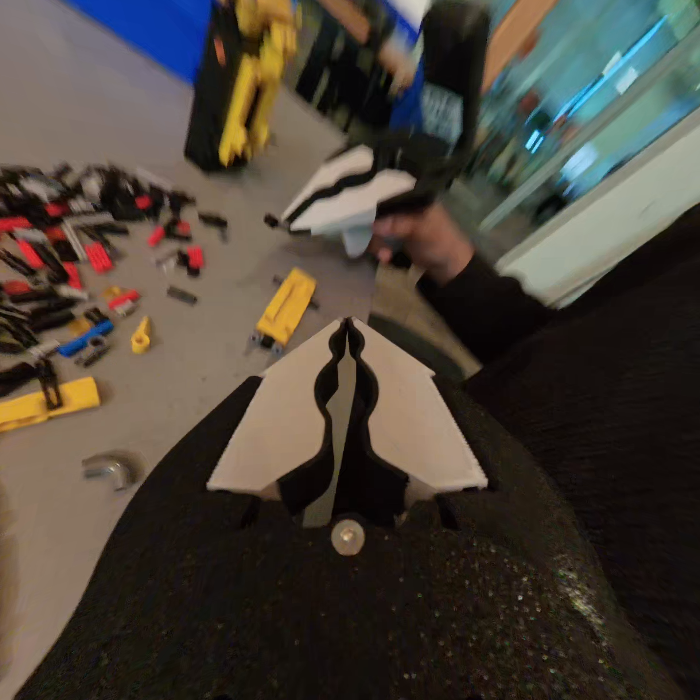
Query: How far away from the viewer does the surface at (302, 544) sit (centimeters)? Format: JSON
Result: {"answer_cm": 5.1}
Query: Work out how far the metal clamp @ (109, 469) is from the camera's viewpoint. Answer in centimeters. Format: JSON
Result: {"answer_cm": 12.1}
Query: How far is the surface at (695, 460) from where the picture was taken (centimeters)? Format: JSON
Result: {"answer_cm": 13.1}
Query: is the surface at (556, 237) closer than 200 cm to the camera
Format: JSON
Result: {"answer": false}
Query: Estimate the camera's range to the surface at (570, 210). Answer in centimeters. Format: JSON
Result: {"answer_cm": 245.7}
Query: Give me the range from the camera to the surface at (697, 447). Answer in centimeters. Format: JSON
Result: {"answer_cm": 13.2}
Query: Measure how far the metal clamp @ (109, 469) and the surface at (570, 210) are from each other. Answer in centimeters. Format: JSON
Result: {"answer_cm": 327.3}
